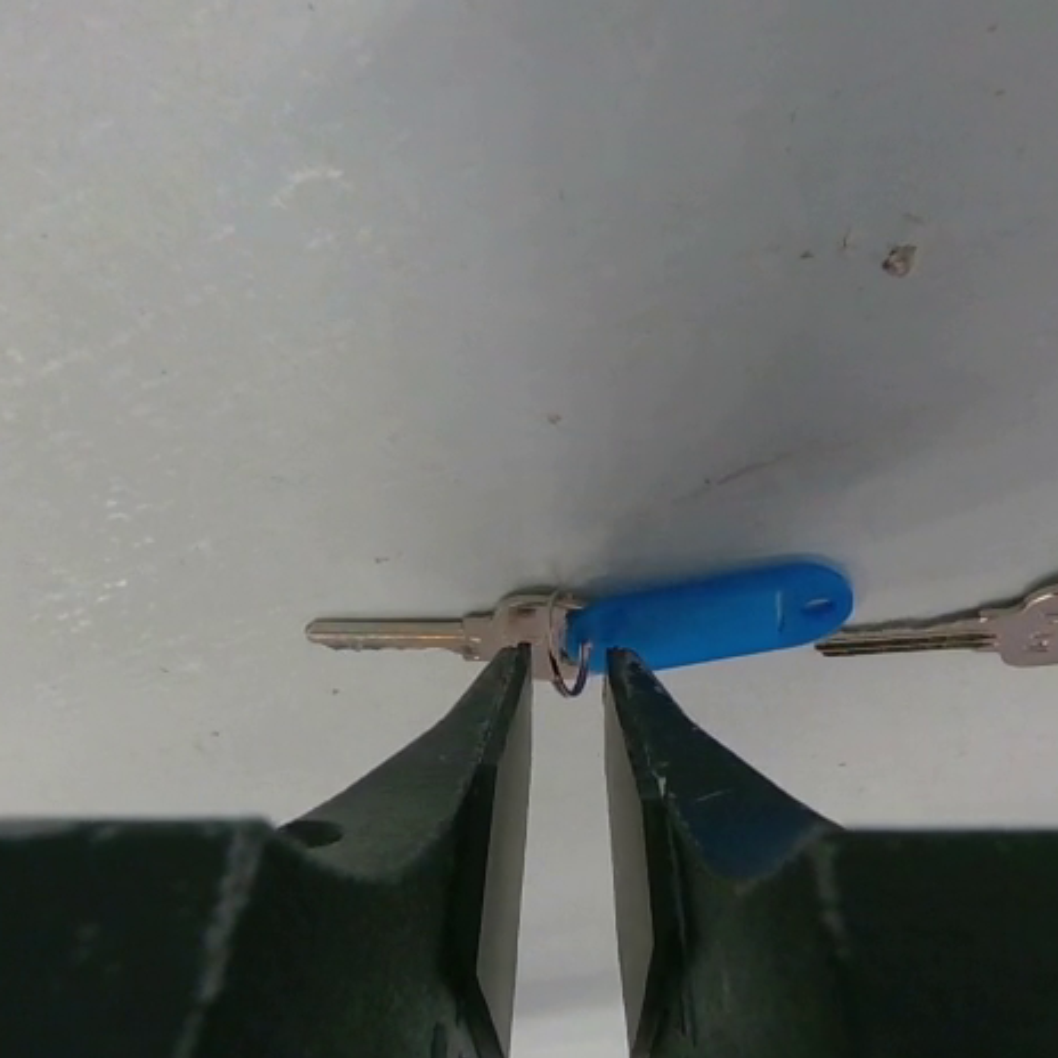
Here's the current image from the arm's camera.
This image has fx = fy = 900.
- From the camera's view, which side of the small silver key at x=1036, y=632 faces away from the blue-tagged key at x=774, y=605, left or right, so a sideways reach there won't hit the blue-tagged key at x=774, y=605? Return JSON.
- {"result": "right"}
- An arrow drawn on the photo from the blue-tagged key at x=774, y=605 to the small silver key at x=1036, y=632 points which way horizontally, right or left? Return JSON.
- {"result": "right"}
